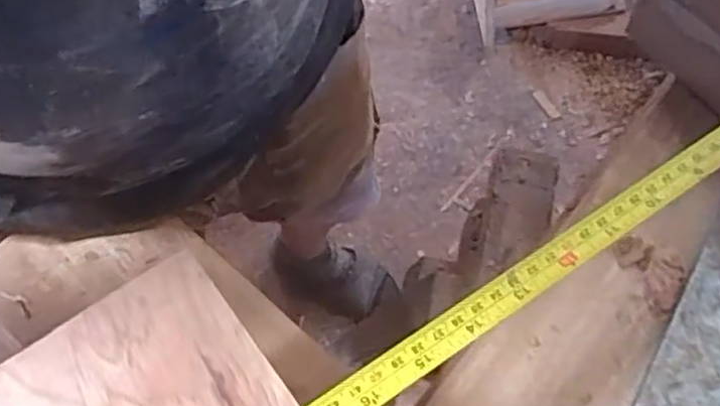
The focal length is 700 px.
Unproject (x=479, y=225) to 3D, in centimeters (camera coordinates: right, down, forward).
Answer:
(9.6, 1.8, 57.0)

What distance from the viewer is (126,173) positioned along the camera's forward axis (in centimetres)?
37.9

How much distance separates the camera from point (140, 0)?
0.24 metres

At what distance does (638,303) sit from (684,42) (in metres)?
0.17

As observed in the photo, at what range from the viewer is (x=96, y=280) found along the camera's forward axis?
446 mm

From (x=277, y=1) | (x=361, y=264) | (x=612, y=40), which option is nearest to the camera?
(x=277, y=1)

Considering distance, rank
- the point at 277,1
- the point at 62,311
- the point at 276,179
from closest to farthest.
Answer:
the point at 277,1 → the point at 62,311 → the point at 276,179

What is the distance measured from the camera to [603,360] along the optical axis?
38.7cm

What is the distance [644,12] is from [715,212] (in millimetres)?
137

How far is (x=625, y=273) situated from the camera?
0.41 metres

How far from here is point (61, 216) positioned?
16.82 inches

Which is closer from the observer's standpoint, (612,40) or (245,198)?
(245,198)

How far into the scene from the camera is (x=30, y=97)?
9.76 inches

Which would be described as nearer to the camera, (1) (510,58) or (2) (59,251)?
(2) (59,251)

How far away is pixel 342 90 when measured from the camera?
1.742ft

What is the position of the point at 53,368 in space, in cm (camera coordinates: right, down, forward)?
(-11.8, 6.4, 26.4)

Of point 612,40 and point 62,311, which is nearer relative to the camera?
point 62,311

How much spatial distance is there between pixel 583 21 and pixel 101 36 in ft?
4.42

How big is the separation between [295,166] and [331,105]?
0.199 ft

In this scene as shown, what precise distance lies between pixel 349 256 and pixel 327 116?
2.356 feet

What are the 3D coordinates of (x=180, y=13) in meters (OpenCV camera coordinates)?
(-0.068, -0.071, 0.258)

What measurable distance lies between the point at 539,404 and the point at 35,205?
0.32 m

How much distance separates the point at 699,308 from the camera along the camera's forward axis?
0.40 m
